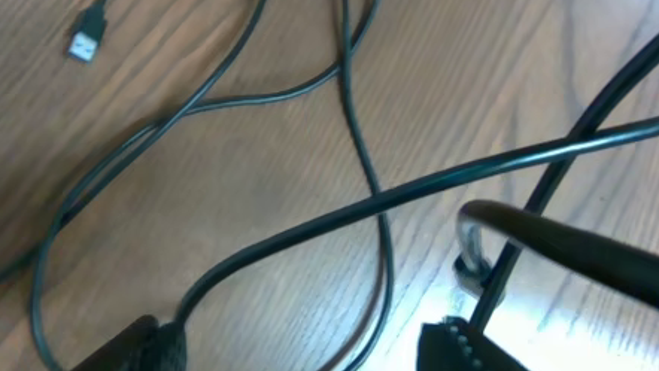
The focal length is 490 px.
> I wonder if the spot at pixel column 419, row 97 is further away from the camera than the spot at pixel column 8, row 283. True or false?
true
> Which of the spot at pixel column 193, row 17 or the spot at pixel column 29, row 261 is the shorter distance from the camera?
The spot at pixel column 29, row 261 sits closer.
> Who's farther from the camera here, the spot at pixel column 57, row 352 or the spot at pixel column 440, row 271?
The spot at pixel column 440, row 271, it's more distant.
